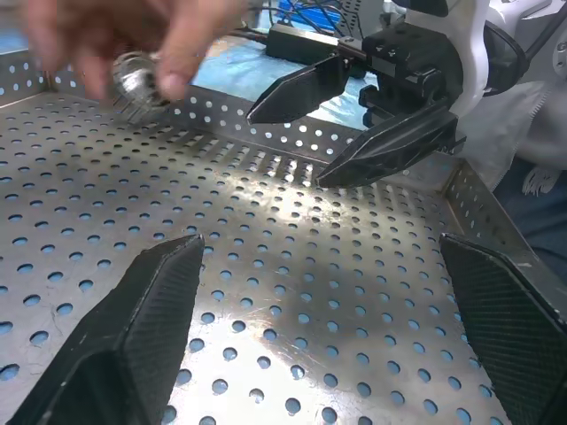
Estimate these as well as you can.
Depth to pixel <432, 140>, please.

7in

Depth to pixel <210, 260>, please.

8in

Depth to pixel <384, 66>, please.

8in

